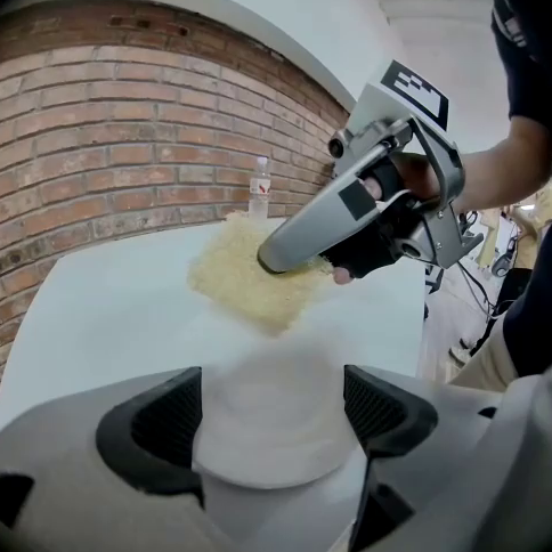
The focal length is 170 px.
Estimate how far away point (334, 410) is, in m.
0.10
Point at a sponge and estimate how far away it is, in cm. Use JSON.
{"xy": [226, 273], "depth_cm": 12.5}
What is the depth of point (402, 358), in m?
0.14
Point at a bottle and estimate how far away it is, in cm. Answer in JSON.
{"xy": [261, 179], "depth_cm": 53.8}
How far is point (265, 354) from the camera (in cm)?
13.8
